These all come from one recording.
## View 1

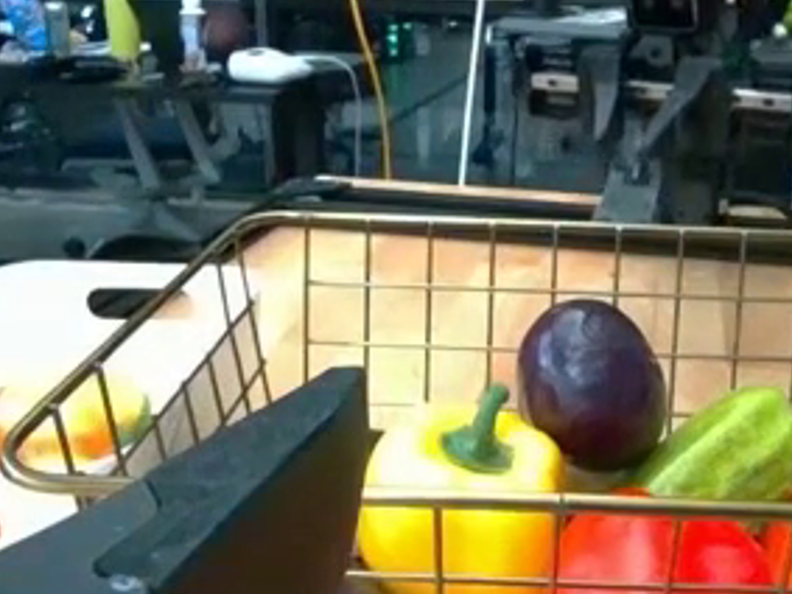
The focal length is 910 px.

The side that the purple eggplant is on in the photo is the right.
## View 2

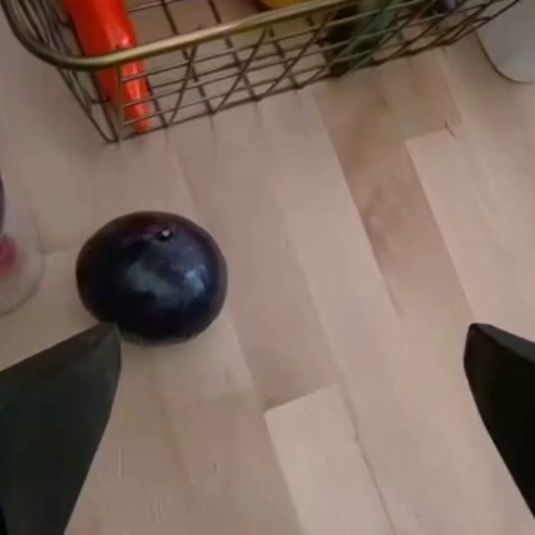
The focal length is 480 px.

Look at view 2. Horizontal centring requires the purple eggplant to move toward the right.
